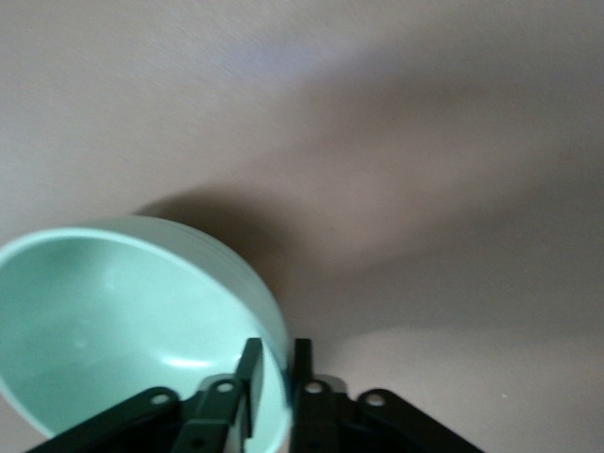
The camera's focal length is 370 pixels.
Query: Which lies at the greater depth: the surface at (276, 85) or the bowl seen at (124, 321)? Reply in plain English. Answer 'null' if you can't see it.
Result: The bowl seen at (124, 321), it's more distant.
